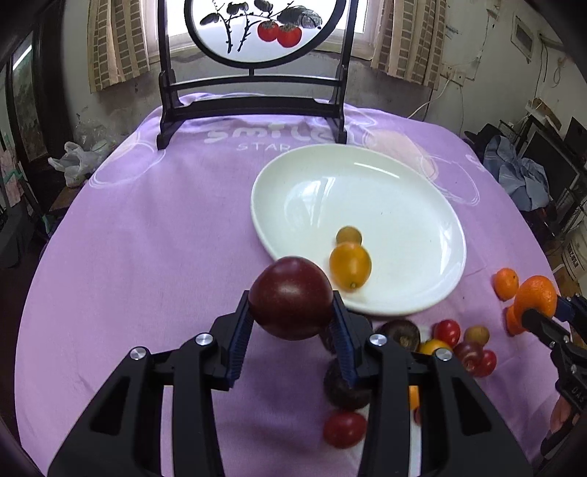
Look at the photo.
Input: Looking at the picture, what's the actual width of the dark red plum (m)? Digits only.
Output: 0.040
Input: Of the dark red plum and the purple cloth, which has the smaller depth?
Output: dark red plum
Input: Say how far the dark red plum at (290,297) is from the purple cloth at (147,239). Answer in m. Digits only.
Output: 0.204
